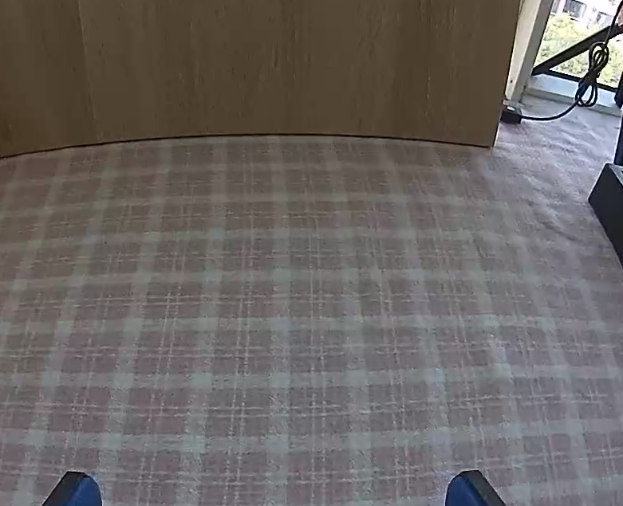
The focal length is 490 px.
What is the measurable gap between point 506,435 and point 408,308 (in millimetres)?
103

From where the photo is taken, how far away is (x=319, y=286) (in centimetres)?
32.0

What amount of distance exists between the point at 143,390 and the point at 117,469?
50mm

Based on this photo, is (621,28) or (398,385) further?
(621,28)

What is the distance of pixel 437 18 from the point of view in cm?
38.0

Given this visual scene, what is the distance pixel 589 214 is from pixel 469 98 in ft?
0.51

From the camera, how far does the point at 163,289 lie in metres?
0.31

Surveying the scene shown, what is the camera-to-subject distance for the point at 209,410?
0.26 m

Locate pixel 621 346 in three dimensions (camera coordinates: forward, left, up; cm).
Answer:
(30.9, -23.3, -5.8)

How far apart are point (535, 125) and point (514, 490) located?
41.5 centimetres

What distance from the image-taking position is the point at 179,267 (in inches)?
12.75

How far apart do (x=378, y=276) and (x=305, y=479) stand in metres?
0.15

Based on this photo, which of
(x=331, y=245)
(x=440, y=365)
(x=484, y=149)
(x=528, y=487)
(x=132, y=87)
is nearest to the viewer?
(x=528, y=487)

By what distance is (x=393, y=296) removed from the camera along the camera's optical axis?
320mm

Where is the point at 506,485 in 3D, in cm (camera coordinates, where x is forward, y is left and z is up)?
(23.6, -11.2, -12.4)

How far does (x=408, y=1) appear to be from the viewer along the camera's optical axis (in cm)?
37.1

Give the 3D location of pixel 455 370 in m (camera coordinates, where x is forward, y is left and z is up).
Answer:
(0.285, -0.089, -0.069)

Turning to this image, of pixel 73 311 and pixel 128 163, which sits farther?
pixel 128 163

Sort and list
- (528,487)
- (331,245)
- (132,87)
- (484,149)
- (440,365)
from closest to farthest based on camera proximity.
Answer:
(528,487), (440,365), (331,245), (132,87), (484,149)

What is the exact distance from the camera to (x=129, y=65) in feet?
1.25

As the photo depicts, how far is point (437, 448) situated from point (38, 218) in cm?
33.7

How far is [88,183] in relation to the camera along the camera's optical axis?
381mm
